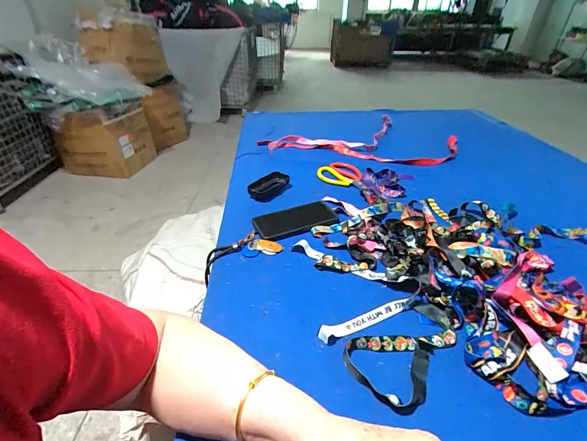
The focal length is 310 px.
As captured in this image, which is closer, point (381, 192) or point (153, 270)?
point (381, 192)

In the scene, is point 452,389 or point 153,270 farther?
point 153,270

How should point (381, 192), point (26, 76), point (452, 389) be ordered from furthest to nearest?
point (26, 76) > point (381, 192) > point (452, 389)

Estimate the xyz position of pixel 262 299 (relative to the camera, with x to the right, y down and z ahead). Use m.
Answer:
(-0.046, 0.118, 0.468)

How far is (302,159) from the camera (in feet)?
2.929

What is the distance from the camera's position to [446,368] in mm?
381

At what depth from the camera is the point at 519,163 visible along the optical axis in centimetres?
122.4

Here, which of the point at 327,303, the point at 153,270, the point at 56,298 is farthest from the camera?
the point at 153,270

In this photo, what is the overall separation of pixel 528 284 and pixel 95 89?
8.042 ft

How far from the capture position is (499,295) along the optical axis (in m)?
0.445

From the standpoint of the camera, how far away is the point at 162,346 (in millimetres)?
345

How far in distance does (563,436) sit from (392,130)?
103.0 cm

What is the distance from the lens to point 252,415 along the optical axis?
0.271 metres

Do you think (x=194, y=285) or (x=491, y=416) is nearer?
(x=491, y=416)

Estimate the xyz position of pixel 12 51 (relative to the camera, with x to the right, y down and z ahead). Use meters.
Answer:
(-1.841, -1.106, 2.047)

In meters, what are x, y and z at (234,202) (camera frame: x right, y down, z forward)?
(-0.130, -0.038, 0.686)

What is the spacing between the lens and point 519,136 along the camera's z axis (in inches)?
46.80

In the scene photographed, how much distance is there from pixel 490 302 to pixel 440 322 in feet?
0.243

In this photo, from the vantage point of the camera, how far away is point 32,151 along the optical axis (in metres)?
2.119

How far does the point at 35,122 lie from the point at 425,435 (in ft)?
9.204

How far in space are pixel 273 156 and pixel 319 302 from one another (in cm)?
56.3

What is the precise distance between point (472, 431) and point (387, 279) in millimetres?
214

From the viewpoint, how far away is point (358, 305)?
460 millimetres
